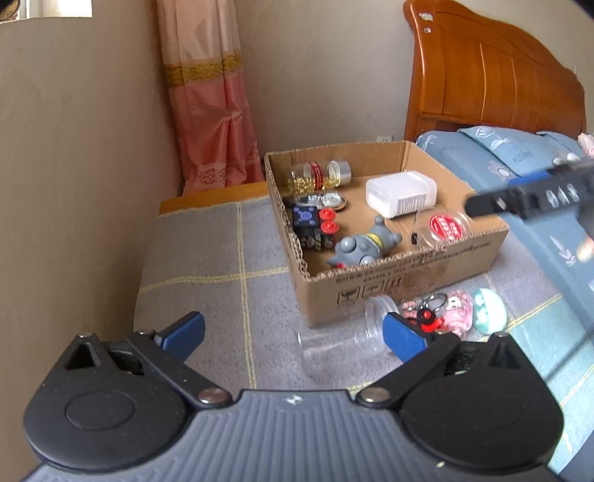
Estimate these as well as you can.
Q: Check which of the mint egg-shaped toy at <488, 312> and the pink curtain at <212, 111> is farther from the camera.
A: pink curtain
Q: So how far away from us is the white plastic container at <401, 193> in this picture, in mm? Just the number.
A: 327
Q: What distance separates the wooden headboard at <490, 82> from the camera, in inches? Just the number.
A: 32.9
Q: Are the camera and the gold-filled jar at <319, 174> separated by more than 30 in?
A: No.
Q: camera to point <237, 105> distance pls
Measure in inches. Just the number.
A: 27.4
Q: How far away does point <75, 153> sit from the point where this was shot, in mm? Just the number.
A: 254
